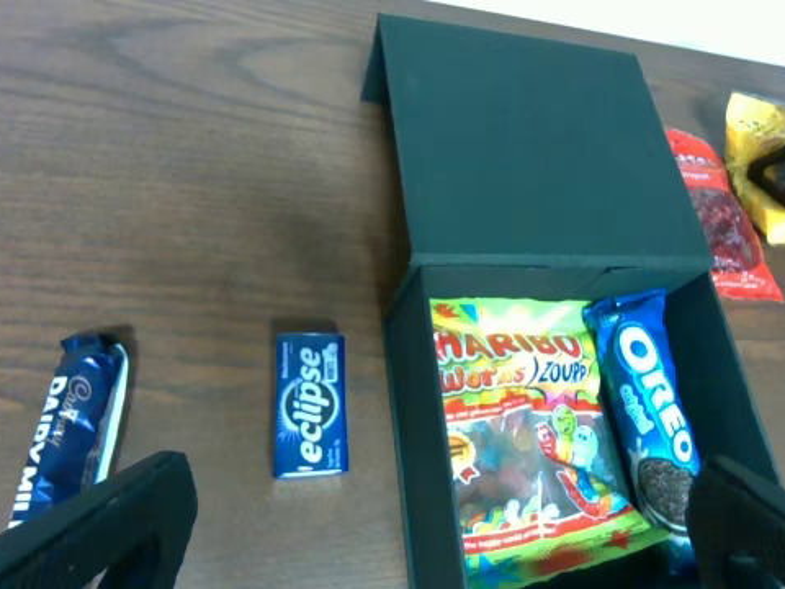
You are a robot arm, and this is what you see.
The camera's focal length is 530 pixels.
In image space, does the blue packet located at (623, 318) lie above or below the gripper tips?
above
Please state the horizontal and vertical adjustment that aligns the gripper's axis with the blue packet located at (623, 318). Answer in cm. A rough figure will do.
12 cm to the right, then 9 cm down
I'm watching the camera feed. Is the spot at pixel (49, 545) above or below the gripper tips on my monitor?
below
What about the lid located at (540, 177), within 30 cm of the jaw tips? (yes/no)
yes
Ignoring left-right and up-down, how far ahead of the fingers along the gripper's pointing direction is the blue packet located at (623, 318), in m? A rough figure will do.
approximately 0.24 m
